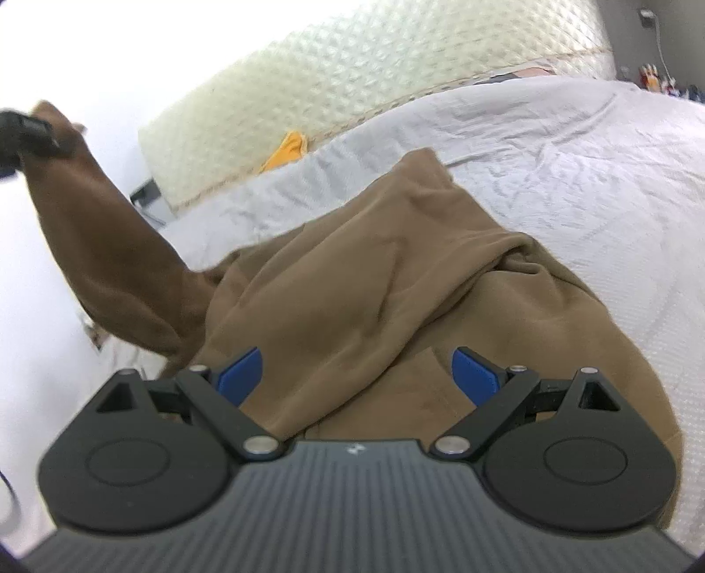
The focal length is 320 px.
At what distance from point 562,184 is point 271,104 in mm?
861

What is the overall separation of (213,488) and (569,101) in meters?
0.904

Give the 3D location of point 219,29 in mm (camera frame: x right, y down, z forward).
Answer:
(-485, -861, 829)

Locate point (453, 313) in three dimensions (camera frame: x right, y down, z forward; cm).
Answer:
(9.4, 3.7, 31.8)

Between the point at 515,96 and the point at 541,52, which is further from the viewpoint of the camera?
the point at 541,52

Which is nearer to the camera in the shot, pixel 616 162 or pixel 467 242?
pixel 467 242

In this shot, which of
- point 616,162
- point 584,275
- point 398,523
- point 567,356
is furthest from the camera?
point 616,162

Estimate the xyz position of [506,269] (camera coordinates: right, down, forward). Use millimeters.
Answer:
(163, -7, 336)

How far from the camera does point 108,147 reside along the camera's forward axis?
1010 mm

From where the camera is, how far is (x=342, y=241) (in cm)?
35.4

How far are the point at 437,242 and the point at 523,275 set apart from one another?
113 millimetres

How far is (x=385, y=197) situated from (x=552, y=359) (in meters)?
0.259

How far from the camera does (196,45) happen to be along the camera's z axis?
85.1cm

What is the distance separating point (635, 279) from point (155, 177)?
1363 millimetres

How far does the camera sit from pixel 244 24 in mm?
830

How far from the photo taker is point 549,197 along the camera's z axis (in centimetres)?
45.5

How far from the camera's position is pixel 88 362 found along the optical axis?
3.026ft

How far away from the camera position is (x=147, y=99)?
3.062 ft

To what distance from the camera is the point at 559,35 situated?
28.80 inches

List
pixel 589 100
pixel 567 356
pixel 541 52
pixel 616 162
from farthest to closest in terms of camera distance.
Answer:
pixel 541 52, pixel 589 100, pixel 616 162, pixel 567 356

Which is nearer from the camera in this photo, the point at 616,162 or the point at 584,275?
the point at 584,275

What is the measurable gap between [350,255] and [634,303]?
11.92 inches

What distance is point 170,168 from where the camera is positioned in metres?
1.011
